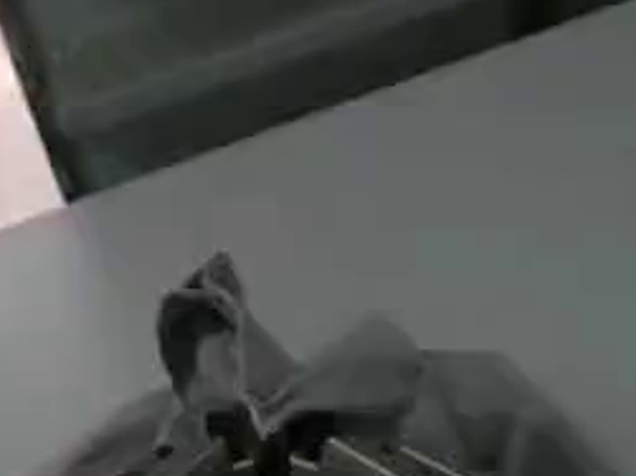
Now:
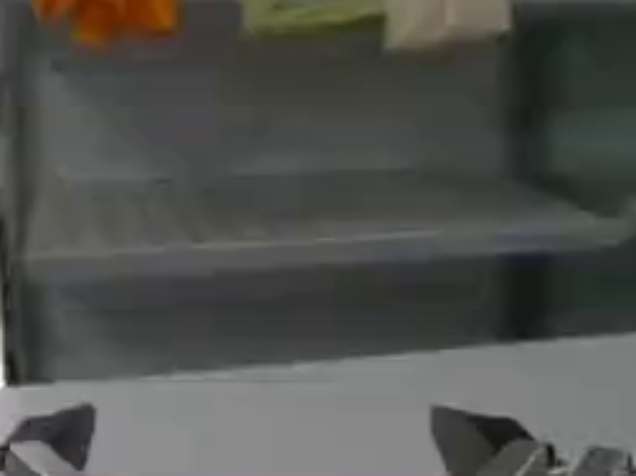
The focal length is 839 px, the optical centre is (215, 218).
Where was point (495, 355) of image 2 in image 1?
[536, 43]
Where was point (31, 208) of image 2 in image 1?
[47, 76]
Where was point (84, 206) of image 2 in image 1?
[97, 59]
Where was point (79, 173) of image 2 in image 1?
[81, 31]
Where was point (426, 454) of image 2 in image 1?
[499, 129]
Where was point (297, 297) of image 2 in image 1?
[322, 92]
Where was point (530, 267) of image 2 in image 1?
out of view
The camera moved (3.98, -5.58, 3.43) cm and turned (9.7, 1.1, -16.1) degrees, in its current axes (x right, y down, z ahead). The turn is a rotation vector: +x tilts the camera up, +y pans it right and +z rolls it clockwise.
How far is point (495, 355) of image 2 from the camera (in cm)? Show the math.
Same point in image 1: (536, 43)
Lens distortion: small
Corrected for the turn = (536, 43) rotated by (-9.7, -1.1, 16.1) degrees = (530, 278)
Shift in y = 278 - 355 = -77 px
Pixels from centre = 278 - 218 = 60 px
Depth = (focal length * move down - pixels from centre * move ahead) / shift = (839 * (-5.58) - 60 * 3.43) / (-77) = (-4681.62 - 205.8) / (-77) = -4887.42 / (-77) = 63.5 cm
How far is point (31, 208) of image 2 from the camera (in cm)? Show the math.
Same point in image 1: (47, 76)
Lens distortion: small
Corrected for the turn = (47, 76) rotated by (-9.7, -1.1, 16.1) degrees = (59, 175)
Shift in y = 175 - 208 = -33 px
Pixels from centre = 175 - 218 = -43 px
Depth = (focal length * move down - pixels from centre * move ahead) / shift = (839 * (-5.58) - (-43) * 3.43) / (-33) = (-4681.62 - (-147.49)) / (-33) = -4534.13 / (-33) = 137.4 cm
